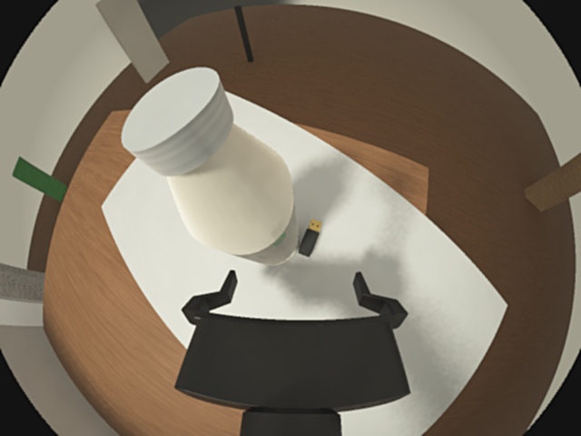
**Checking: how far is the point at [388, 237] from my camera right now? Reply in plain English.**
Somewhere near 199 mm.

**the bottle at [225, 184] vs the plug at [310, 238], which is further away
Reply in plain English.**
I think the plug.

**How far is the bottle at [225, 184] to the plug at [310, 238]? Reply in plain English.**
It's about 145 mm.

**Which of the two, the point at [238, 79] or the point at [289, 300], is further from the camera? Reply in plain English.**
The point at [238, 79] is the more distant one.

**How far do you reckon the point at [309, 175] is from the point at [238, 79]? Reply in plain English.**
About 1789 mm apart.

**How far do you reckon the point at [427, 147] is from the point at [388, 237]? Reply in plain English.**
Straight line: 1383 mm.

